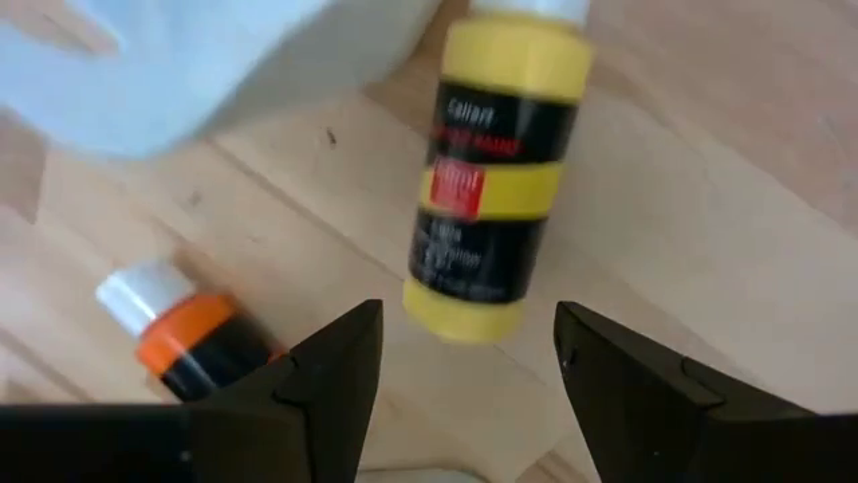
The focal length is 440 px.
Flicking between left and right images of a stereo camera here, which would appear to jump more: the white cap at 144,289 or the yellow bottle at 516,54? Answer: the yellow bottle
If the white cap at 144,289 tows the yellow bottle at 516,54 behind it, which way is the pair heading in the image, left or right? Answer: left
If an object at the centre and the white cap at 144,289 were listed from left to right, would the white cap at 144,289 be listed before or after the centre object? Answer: before
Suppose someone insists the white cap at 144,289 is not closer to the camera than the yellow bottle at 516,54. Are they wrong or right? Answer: right
